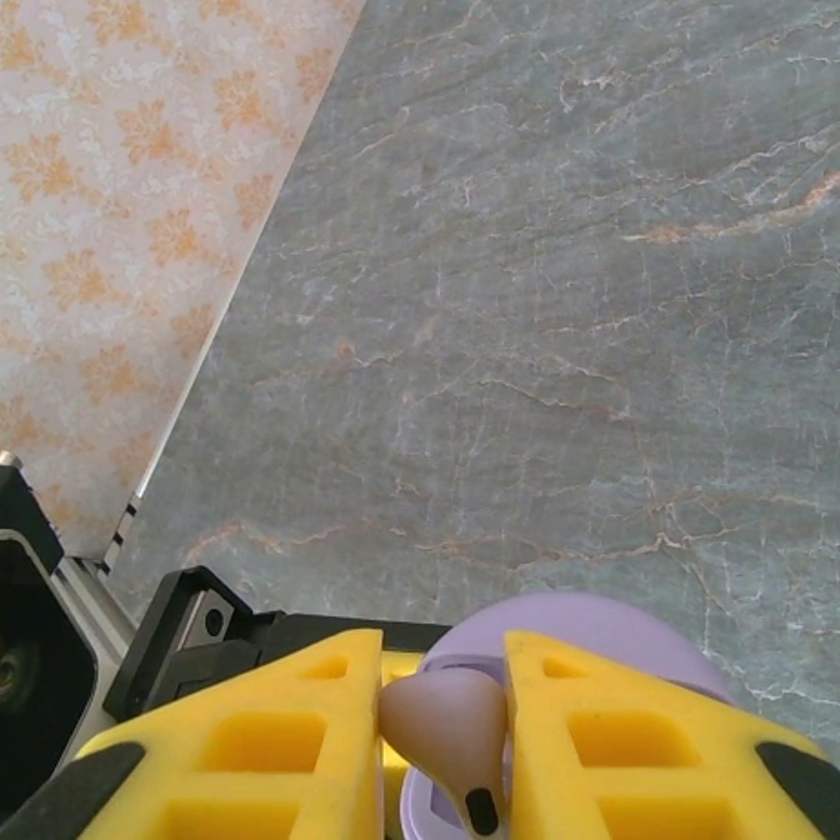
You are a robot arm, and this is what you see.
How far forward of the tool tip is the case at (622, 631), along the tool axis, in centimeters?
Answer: 1 cm
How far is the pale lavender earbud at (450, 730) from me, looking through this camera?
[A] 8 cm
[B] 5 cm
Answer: [A]
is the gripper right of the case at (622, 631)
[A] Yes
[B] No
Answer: [B]
